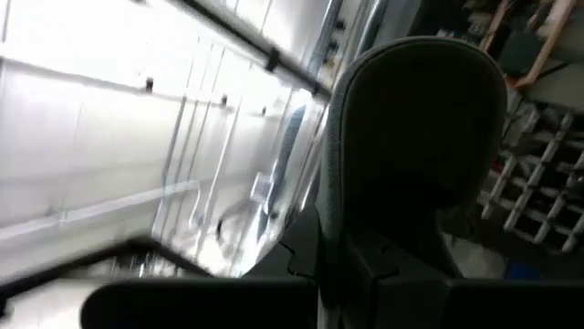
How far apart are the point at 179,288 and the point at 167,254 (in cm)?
82.2

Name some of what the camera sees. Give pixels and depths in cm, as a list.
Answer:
- cloth (411, 155): 12.8 cm

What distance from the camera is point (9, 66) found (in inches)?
58.92

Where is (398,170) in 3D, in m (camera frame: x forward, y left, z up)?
(0.131, -0.047, -0.002)

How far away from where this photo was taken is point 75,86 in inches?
70.64

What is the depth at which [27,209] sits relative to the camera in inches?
70.86

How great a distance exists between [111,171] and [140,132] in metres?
0.371

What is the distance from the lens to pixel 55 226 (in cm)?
200.2

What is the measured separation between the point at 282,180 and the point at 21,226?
3.265 meters

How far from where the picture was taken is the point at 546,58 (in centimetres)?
172.9

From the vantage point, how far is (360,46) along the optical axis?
4.721 m

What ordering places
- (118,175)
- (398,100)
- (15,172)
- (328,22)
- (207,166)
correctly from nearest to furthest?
1. (398,100)
2. (15,172)
3. (118,175)
4. (207,166)
5. (328,22)

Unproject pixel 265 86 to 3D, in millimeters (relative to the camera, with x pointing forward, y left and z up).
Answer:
(3767, 349, 1026)

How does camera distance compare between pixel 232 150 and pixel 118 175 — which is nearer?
pixel 118 175

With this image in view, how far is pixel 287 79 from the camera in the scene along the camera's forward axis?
8.326 ft

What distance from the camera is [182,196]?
10.154 feet

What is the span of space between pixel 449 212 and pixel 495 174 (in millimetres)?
2170

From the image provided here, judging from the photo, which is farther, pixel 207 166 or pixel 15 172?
pixel 207 166
